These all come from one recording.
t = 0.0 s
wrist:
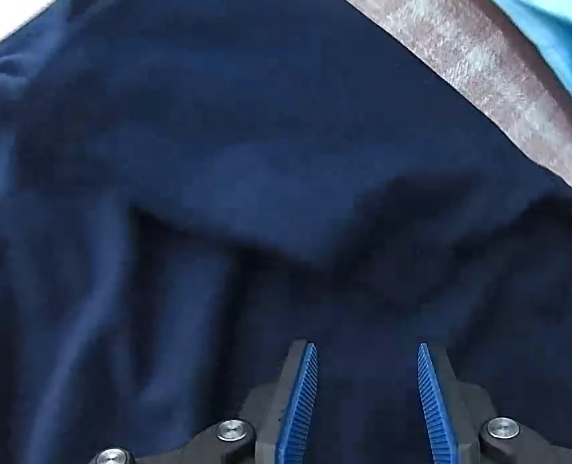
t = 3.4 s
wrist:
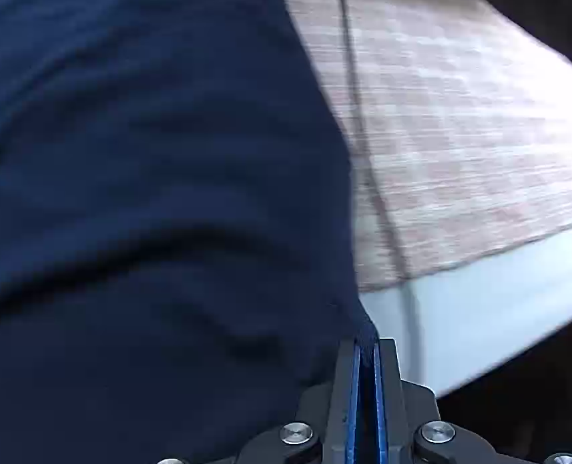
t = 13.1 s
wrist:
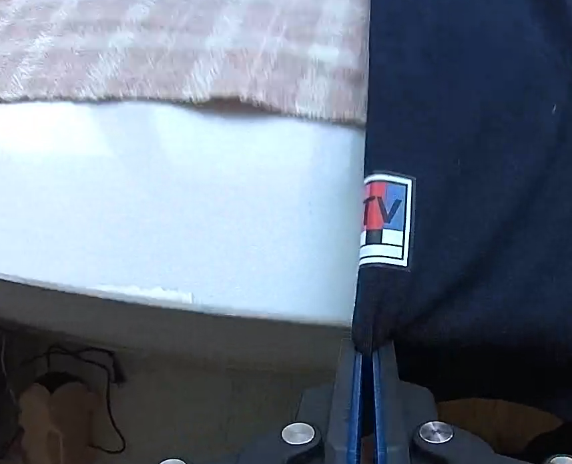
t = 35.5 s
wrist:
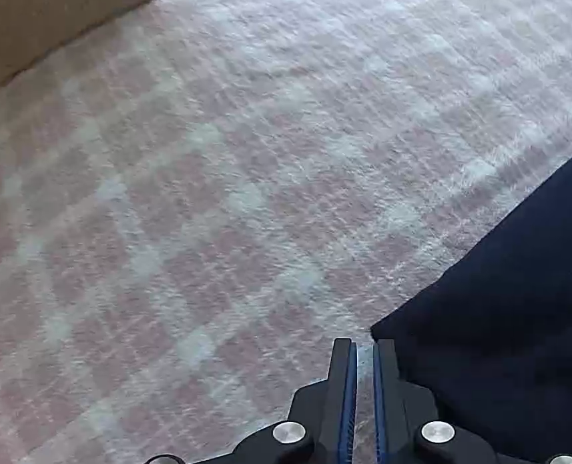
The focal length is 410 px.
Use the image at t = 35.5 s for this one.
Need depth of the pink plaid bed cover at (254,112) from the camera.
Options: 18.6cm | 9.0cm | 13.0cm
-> 18.6cm
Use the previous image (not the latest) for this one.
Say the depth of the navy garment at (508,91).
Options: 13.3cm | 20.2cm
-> 13.3cm
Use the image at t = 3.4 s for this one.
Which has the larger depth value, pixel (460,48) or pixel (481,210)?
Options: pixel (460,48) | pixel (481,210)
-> pixel (460,48)
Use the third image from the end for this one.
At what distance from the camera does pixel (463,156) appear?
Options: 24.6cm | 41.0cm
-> 24.6cm
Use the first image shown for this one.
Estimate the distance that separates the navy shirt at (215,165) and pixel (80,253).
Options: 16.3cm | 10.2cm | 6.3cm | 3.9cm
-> 6.3cm
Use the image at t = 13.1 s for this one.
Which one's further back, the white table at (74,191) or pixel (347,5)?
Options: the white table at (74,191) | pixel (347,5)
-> pixel (347,5)
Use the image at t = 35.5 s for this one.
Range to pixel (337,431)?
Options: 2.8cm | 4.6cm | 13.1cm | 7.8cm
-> 7.8cm
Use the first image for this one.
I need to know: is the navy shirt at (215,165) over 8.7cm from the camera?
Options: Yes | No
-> Yes
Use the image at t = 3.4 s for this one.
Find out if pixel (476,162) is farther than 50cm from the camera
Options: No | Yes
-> No
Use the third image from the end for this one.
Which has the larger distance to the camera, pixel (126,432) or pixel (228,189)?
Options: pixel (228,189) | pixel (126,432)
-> pixel (228,189)
